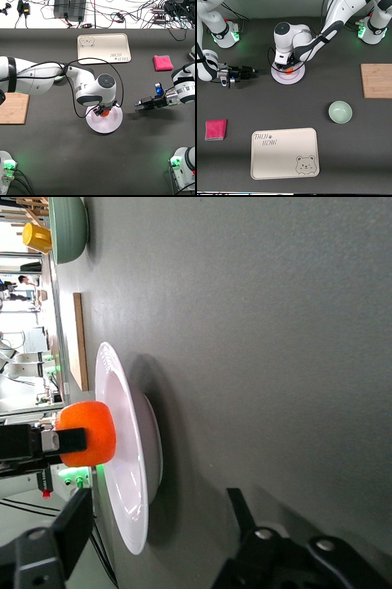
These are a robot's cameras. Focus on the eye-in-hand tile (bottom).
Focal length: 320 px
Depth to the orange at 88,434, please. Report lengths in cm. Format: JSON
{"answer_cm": 32}
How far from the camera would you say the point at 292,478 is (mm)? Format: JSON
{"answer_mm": 145}
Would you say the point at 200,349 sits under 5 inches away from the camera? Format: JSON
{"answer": false}
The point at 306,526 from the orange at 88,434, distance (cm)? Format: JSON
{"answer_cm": 24}
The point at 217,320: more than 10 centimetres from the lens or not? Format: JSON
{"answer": true}
